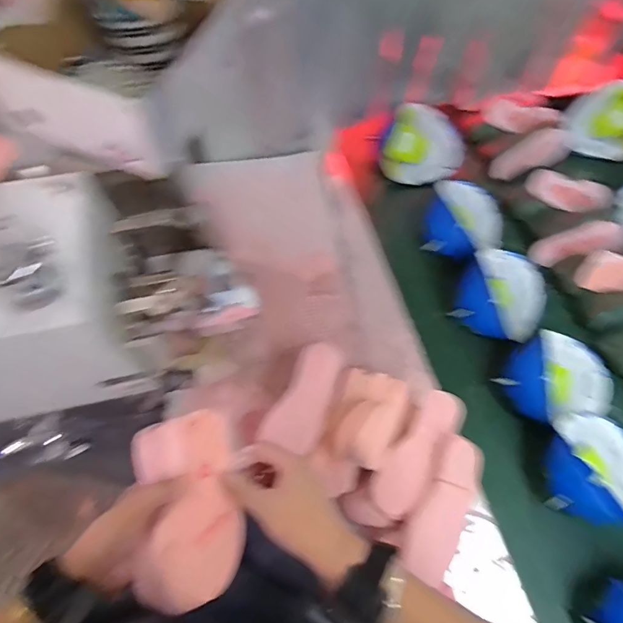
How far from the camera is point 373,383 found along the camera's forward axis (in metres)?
0.580

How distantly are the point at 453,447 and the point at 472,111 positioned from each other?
2.193 feet

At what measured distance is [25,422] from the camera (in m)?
0.561

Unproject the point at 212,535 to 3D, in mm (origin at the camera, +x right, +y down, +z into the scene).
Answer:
(-90, 205, 385)

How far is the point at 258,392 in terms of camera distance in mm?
628

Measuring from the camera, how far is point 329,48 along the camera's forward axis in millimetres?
662

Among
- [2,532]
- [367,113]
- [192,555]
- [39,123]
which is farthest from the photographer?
[2,532]

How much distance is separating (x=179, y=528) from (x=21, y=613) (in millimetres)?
138

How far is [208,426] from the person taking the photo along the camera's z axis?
1.399ft

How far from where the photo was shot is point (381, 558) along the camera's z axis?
342 millimetres

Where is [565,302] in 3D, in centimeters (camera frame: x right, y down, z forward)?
(42.9, -1.4, 73.4)

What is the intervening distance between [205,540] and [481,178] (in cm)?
77.2

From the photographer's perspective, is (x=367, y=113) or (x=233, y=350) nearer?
(x=233, y=350)

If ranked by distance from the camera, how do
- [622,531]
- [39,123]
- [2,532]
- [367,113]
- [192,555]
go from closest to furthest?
[192,555] → [39,123] → [622,531] → [367,113] → [2,532]

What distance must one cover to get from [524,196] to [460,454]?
527 mm

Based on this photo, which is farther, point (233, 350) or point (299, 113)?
point (299, 113)

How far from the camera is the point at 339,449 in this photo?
1.625 feet

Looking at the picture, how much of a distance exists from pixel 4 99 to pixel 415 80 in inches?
24.02

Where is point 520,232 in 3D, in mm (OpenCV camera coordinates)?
(387, -145, 811)

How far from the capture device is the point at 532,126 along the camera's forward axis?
878mm

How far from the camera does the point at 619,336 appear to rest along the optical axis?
2.278 ft

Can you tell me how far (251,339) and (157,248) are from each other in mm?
182

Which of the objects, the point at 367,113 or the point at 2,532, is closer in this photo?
the point at 367,113
